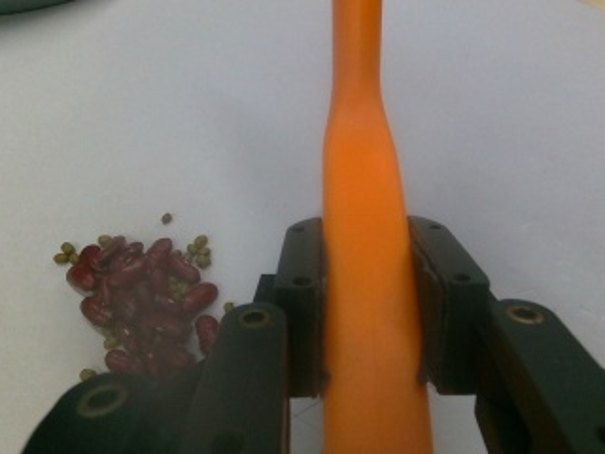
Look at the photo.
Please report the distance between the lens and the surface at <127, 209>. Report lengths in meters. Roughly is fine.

~0.18 m

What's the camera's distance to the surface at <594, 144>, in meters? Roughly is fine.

~0.20 m

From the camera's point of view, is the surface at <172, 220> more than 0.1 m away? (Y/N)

Y

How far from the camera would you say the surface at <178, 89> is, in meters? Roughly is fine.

~0.22 m

